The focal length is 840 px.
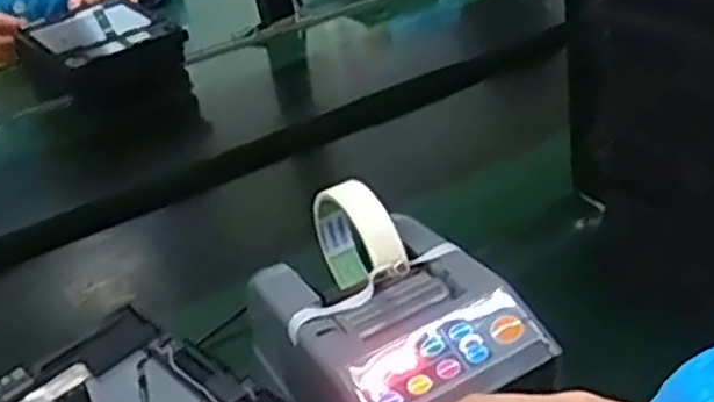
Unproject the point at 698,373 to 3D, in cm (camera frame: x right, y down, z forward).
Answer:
(11.6, 5.8, 27.7)

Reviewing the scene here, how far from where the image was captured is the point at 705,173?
0.53m

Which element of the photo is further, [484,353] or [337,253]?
[337,253]

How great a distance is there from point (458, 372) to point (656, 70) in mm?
235

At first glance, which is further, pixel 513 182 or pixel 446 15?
pixel 446 15

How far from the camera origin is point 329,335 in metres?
0.44

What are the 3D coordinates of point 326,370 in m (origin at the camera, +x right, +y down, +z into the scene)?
(-0.014, 0.084, 0.424)

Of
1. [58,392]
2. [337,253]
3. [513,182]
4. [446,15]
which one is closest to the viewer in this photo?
[58,392]

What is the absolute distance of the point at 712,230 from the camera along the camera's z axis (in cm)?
56.7

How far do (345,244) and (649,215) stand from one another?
0.757 feet

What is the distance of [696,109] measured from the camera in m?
0.50

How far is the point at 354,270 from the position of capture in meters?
0.55

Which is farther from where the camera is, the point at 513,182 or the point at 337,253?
the point at 513,182

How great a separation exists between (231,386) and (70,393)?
8.8 cm

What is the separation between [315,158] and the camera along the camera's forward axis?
4.512 feet

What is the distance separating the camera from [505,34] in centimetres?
189.5

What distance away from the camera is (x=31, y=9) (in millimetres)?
1440

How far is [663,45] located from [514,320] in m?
0.20

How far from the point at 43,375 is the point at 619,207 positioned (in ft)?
1.35

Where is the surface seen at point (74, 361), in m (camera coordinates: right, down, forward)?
(-0.131, 0.075, 0.413)

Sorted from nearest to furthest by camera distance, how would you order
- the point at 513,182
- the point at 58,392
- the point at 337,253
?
the point at 58,392, the point at 337,253, the point at 513,182

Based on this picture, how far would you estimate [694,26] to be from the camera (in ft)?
1.54

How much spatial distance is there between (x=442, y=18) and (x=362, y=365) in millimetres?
1613
